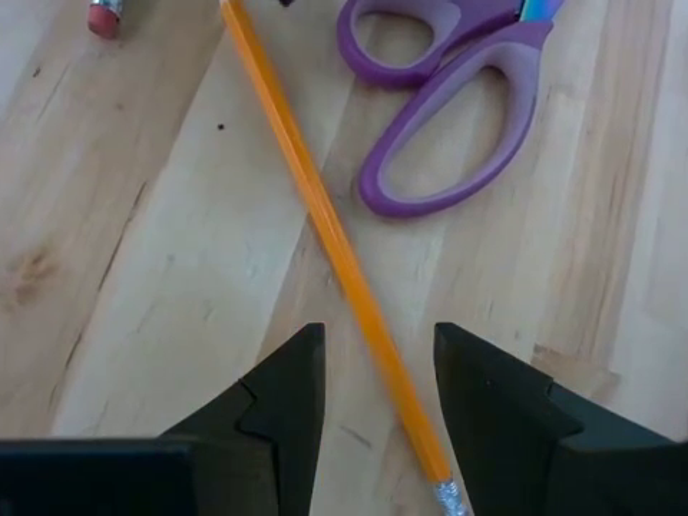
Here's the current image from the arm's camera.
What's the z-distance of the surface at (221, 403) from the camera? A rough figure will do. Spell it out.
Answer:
Seven centimetres.
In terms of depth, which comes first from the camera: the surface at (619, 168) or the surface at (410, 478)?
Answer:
The surface at (410, 478).
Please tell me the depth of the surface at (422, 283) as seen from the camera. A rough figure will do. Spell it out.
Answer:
Fifteen centimetres.
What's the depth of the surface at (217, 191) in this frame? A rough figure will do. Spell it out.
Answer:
Fourteen centimetres.
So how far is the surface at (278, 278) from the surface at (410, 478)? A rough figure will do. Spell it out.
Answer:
Seven centimetres.
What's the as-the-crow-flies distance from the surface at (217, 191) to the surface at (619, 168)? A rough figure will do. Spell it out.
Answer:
Sixteen centimetres.
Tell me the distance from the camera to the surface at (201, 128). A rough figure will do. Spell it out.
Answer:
Fourteen centimetres.
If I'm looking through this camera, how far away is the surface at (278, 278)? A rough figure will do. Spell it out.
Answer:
Fourteen centimetres.
